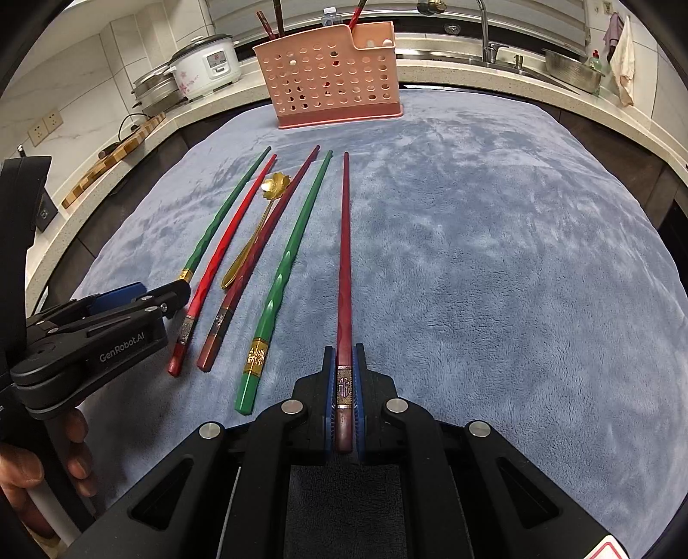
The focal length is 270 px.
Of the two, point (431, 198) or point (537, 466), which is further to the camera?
point (431, 198)

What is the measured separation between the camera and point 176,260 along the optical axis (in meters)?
0.189

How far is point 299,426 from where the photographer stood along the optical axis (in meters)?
0.070

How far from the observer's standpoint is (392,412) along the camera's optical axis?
71 millimetres

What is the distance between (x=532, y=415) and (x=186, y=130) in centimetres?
88.4

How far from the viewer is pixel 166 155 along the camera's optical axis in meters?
0.543

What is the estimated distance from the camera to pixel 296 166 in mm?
236

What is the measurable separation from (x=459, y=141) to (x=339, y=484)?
29.3cm

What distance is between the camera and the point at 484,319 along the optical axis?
0.390 feet

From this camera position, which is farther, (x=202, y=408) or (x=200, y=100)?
(x=200, y=100)

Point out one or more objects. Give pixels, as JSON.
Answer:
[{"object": "metal bowl", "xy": [572, 69]}]

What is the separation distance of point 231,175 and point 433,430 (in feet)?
0.982

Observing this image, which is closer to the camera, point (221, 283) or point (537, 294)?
point (537, 294)

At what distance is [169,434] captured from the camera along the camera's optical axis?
0.108m

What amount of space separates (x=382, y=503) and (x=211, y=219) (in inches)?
9.52

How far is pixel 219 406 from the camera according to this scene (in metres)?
0.116

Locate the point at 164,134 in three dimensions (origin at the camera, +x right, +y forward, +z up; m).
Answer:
(-0.488, 0.505, 0.418)

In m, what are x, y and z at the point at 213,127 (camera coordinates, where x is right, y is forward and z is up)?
(-0.356, 0.560, 0.435)
